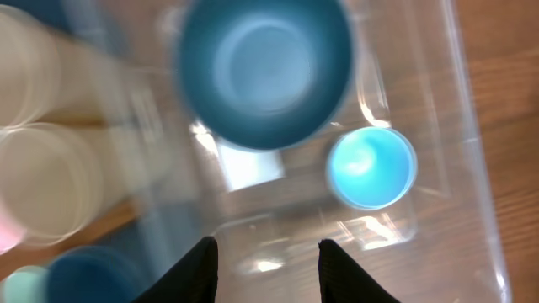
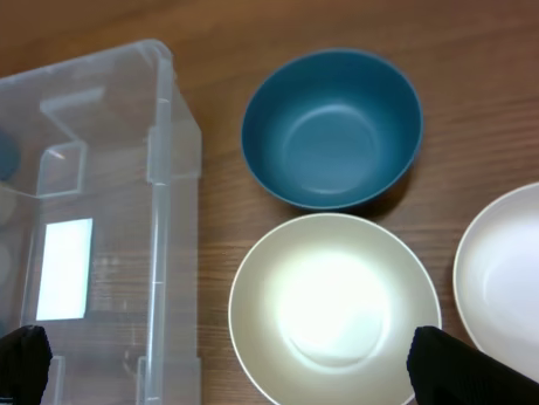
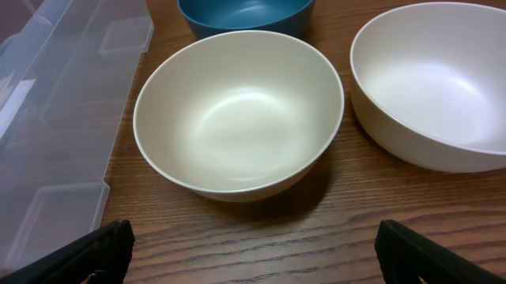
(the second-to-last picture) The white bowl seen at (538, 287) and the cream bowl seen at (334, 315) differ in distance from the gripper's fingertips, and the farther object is the white bowl.
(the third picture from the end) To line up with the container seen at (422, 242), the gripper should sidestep right.
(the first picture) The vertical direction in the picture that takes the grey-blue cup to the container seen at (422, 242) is down.
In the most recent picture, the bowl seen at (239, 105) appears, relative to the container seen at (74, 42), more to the right.
